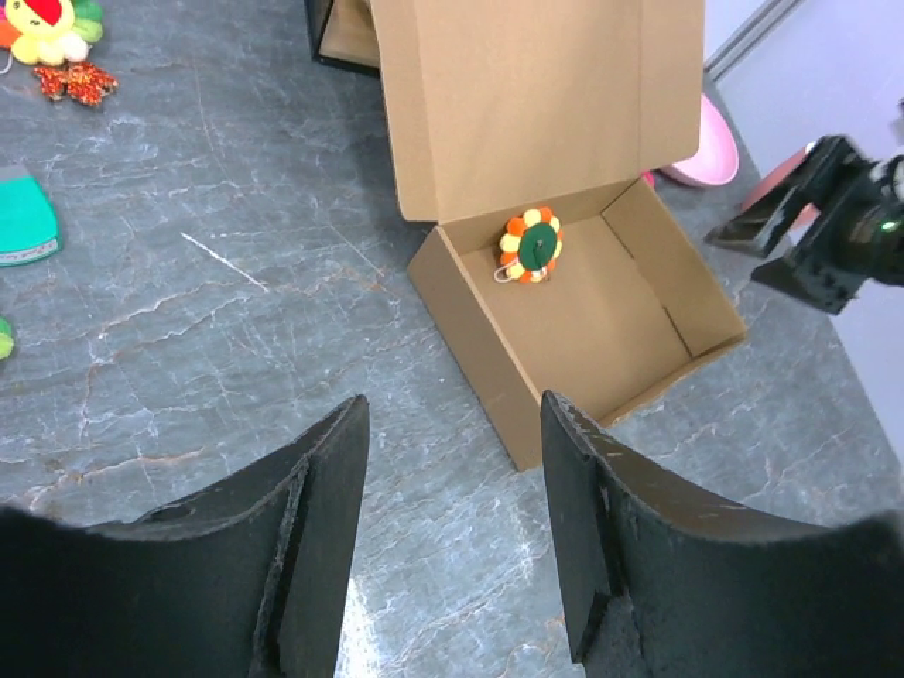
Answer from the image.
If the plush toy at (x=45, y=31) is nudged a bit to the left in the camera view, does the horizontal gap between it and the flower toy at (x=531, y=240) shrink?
no
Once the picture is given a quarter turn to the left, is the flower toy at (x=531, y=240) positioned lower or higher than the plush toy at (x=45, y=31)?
higher
